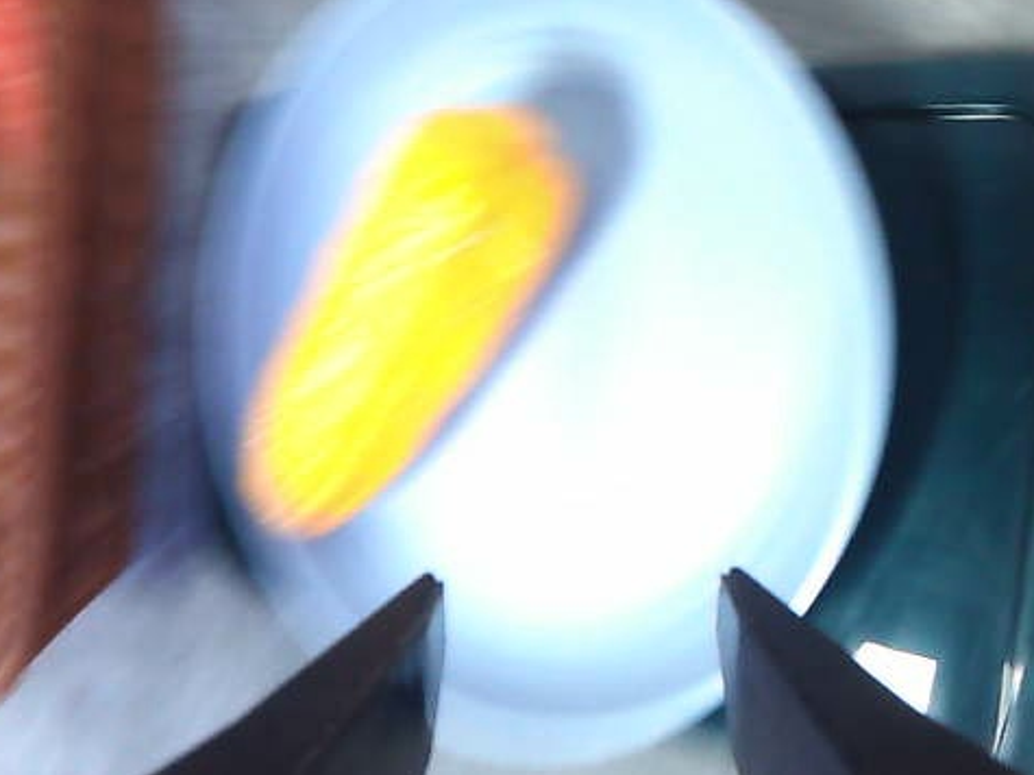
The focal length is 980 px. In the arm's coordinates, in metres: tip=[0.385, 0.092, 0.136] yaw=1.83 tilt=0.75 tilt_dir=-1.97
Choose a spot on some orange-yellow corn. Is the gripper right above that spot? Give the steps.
Orange-yellow corn: at (419, 292)
Spot straight below the gripper: (841, 543)
Error right in the picture ≈ -0.088 m
Error up in the picture ≈ 0.052 m
Picture right, in the arm's axes = (cos(yaw), sin(yaw)) = (cos(1.83), sin(1.83)) = (-0.256, 0.967)
Picture up, in the arm's axes = (-sin(yaw), cos(yaw)) = (-0.967, -0.256)
Move = error right · picture right + error up · picture up = -0.088 · (-0.256, 0.967) + 0.052 · (-0.967, -0.256) = (-0.028, -0.098) m
New position = tip + move = (0.385, 0.092) + (-0.028, -0.098) = (0.357, -0.006) m
Length of the move = √((-0.028)² + (-0.098)²) = 0.102 m
Lined up (within 0.02 m)? 0.102 ≥ 0.02, so no
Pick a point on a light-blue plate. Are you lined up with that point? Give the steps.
Light-blue plate: at (675, 429)
Spot straight below the gripper: (841, 543)
Error right in the picture ≈ -0.047 m
Error up in the picture ≈ 0.022 m
Picture right, in the arm's axes = (cos(yaw), sin(yaw)) = (cos(1.83), sin(1.83)) = (-0.256, 0.967)
Picture up, in the arm's axes = (-sin(yaw), cos(yaw)) = (-0.967, -0.256)
Move = error right · picture right + error up · picture up = -0.047 · (-0.256, 0.967) + 0.022 · (-0.967, -0.256) = (-0.009, -0.051) m
New position = tip + move = (0.385, 0.092) + (-0.009, -0.051) = (0.376, 0.041) m
Length of the move = √((-0.009)² + (-0.051)²) = 0.052 m
Lined up (within 0.02 m)? 0.052 ≥ 0.02, so no
